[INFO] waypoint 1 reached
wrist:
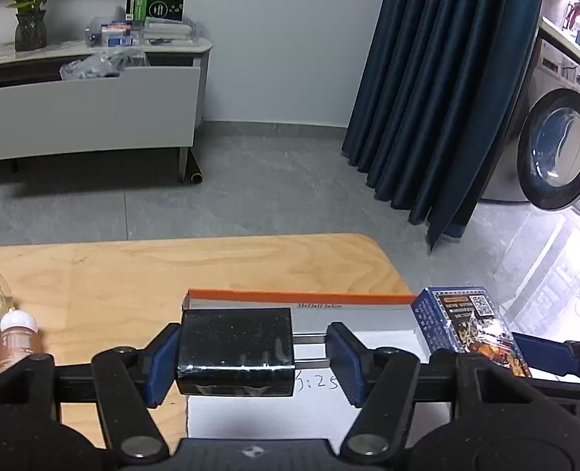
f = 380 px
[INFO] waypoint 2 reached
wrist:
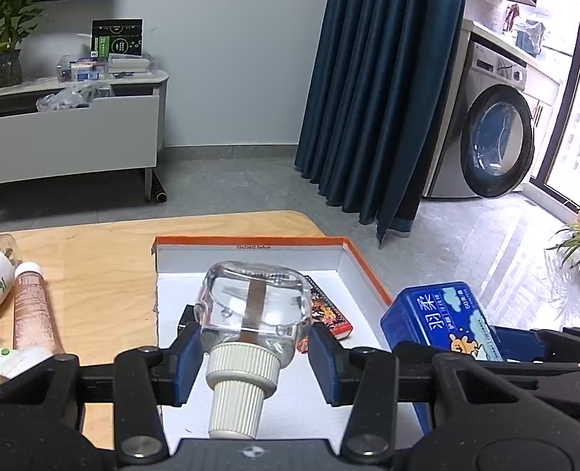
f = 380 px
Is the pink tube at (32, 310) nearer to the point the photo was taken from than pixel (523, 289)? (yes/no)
yes
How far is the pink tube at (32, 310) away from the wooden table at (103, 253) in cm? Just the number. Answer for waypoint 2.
14.1
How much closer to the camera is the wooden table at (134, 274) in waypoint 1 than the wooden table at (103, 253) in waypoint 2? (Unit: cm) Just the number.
7.5
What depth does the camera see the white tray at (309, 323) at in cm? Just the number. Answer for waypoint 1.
32.6
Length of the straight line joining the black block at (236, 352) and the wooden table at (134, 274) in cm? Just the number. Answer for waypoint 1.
25.9
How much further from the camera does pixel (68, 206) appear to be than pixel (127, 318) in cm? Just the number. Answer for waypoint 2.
84.5
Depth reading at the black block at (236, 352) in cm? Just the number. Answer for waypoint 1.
13.1
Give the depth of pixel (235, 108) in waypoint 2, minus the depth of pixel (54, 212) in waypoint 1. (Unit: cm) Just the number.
70.1
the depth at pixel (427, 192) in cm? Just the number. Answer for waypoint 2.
181.4
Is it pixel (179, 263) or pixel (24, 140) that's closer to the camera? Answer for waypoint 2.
pixel (179, 263)
